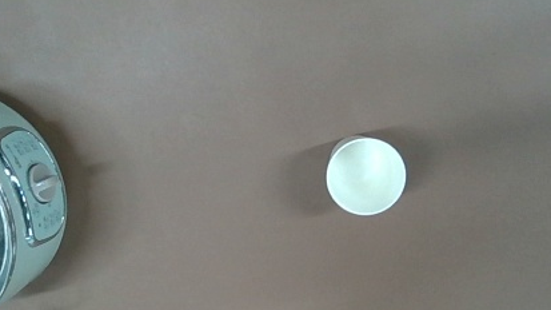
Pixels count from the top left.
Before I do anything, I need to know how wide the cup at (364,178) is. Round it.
About 8 cm
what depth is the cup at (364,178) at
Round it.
About 50 cm
